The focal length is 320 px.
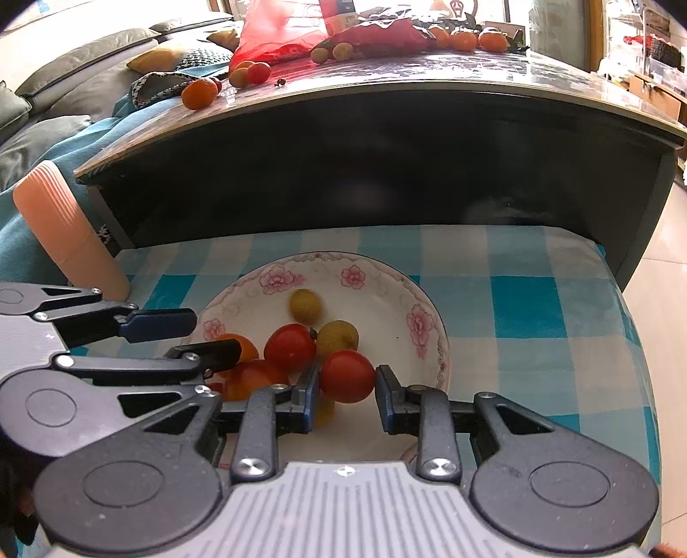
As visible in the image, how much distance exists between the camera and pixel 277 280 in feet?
0.809

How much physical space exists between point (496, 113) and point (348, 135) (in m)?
0.110

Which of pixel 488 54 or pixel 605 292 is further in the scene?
pixel 488 54

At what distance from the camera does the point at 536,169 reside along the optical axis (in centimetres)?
20.3

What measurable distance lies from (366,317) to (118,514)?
197 mm

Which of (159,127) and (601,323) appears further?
(159,127)

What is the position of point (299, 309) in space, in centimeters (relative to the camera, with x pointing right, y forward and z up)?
(-3.0, 21.7, -0.6)

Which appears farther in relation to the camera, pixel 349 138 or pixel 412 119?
pixel 349 138

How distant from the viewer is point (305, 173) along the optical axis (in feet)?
0.825

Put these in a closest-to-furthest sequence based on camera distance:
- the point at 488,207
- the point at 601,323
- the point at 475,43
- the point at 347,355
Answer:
the point at 347,355
the point at 601,323
the point at 488,207
the point at 475,43

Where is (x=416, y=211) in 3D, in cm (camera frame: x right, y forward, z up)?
(6.3, 26.4, 7.6)

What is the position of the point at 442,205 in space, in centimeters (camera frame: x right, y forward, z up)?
(8.4, 25.3, 7.9)

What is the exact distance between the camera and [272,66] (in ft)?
1.720

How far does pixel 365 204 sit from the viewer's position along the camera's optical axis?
10.56 inches

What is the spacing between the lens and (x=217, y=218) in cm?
31.3

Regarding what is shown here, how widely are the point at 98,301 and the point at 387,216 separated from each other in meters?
0.235

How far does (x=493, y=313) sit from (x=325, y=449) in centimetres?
14.7

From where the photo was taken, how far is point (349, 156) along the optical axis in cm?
23.2

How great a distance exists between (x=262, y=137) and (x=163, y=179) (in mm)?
130

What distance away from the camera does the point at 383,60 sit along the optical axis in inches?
11.11

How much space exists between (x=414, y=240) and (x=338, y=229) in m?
0.072

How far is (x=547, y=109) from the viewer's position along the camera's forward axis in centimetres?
15.8

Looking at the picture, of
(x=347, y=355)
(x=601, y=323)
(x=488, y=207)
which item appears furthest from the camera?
(x=488, y=207)
